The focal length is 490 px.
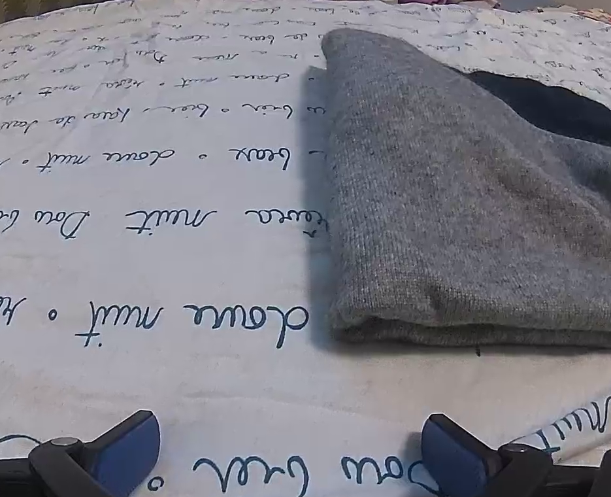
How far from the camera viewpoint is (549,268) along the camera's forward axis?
7.29 inches

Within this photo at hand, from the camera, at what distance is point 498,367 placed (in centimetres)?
17.1

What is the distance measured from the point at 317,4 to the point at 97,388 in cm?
60.9

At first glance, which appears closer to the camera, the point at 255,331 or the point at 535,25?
the point at 255,331

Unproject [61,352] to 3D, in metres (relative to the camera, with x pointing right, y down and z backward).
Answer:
(-0.094, 0.038, -0.169)

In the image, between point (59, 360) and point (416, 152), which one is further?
point (416, 152)

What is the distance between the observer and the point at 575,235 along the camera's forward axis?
203 mm

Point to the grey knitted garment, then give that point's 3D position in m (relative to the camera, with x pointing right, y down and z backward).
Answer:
(486, 207), at (0.080, -0.019, -0.206)

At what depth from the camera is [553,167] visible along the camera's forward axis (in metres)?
0.246

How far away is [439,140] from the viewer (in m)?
0.222

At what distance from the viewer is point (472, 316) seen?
0.548ft

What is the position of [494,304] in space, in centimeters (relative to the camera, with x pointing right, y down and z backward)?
(6.8, 1.9, -16.6)

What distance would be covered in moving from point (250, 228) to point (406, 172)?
7.6 cm

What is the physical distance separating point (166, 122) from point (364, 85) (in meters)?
0.145

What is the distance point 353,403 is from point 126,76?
1.188 feet

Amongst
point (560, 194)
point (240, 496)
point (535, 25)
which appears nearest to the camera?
point (240, 496)

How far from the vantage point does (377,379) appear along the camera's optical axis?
0.166 m

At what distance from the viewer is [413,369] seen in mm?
169
